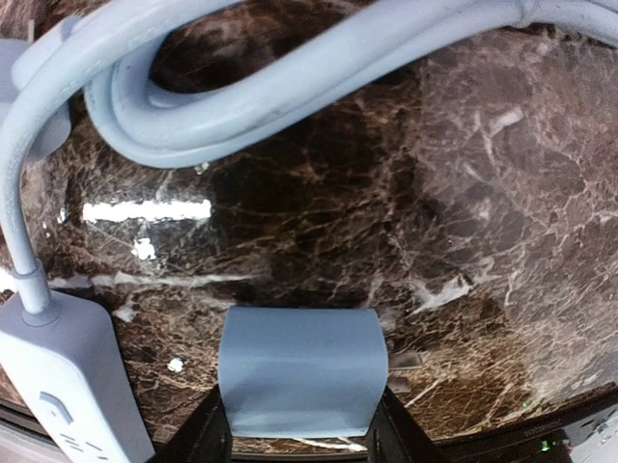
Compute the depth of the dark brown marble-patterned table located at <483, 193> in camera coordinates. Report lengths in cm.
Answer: About 7.9 cm.
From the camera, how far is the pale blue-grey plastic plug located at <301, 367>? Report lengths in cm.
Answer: About 7.7 cm.
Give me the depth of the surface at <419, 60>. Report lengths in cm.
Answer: About 6.4 cm.
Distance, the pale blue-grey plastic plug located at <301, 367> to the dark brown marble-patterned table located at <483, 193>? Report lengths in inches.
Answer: About 2.6 in.
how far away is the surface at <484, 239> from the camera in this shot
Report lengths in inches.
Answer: About 3.4 in.
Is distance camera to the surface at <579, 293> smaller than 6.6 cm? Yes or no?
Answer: No.
